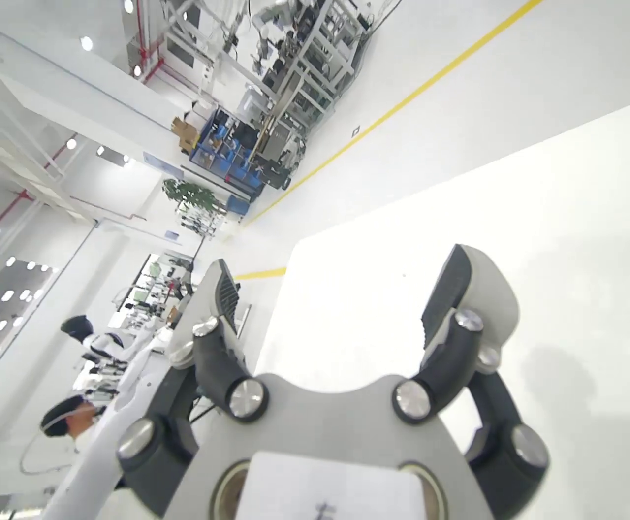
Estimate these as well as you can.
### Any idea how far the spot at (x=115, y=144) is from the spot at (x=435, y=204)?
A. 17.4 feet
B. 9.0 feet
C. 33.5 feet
A.

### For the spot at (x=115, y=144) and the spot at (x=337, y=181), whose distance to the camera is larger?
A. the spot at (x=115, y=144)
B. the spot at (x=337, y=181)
A.

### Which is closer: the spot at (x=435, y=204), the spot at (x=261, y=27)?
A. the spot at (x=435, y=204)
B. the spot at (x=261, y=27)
A.

